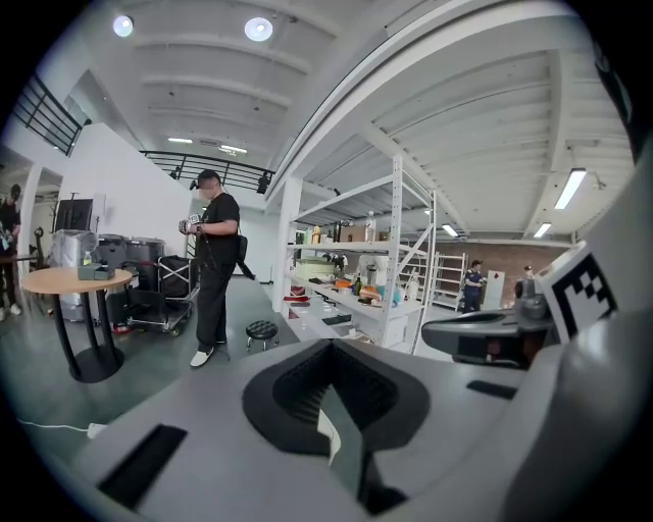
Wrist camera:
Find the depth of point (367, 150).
6.0 ft
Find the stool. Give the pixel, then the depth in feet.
(261, 329), 4.6 ft
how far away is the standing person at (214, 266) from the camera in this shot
3.6 ft
